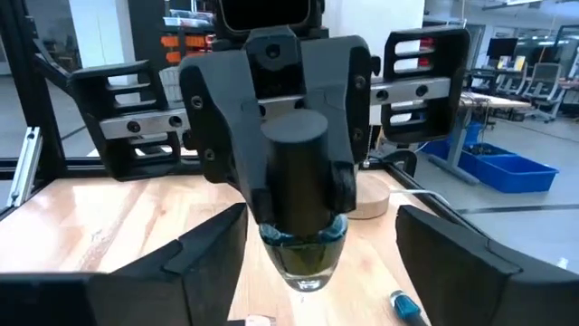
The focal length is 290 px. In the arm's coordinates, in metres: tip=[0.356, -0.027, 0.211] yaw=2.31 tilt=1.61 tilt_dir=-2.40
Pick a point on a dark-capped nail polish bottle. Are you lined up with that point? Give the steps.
Dark-capped nail polish bottle: at (303, 244)
Where the gripper would land if lowered vertically: (319, 213)
Error right in the image ≈ -0.006 m
Error up in the image ≈ -0.028 m
Image right, in the arm's axes = (cos(yaw), sin(yaw)) = (cos(2.31), sin(2.31)) = (-0.674, 0.739)
Image up, in the arm's axes = (-sin(yaw), cos(yaw)) = (-0.739, -0.674)
Move = error right * image right + error up * image up = -0.006 * (-0.674, 0.739) + (-0.028) * (-0.739, -0.674) = (0.025, 0.014) m
Goal = tip + move = (0.356, -0.027) + (0.025, 0.014) = (0.381, -0.013) m
Length of the move = sqrt(0.025^2 + 0.014^2) = 0.029 m
Lined up (within 0.02 m)? 0.029 >= 0.02, so no
